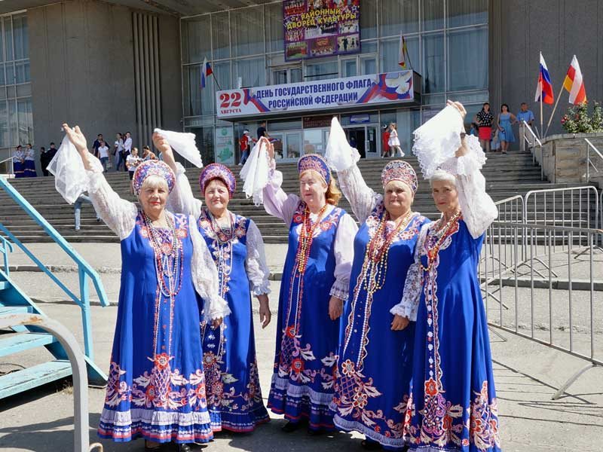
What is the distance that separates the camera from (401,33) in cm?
2678

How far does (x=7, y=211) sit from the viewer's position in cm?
2036

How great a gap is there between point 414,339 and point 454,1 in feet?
83.8

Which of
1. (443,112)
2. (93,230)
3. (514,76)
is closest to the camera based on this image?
(443,112)

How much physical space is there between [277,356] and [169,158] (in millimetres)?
1554

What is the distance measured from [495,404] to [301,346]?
1287mm

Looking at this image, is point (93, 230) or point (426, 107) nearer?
point (93, 230)

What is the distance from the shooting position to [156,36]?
30.7 meters

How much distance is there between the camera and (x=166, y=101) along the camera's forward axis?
3138 cm

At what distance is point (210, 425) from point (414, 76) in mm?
23389

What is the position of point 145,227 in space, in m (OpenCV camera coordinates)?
(-0.98, 0.01, 3.67)

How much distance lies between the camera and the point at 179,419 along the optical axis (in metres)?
3.57

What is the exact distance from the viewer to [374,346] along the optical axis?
3502 millimetres

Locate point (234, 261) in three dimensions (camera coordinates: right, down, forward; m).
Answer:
(-0.46, 0.24, 4.00)

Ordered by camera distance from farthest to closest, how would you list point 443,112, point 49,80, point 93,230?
point 49,80
point 93,230
point 443,112

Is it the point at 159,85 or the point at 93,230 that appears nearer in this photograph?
the point at 93,230

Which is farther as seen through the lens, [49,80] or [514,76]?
[49,80]

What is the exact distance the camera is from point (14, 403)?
15.4 feet

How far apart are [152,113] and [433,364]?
29723mm

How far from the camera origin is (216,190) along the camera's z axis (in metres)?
3.95

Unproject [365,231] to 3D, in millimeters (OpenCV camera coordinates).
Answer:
(400, 35, 3680)

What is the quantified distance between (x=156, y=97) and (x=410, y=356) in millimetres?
29735

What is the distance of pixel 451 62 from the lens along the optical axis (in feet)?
85.0
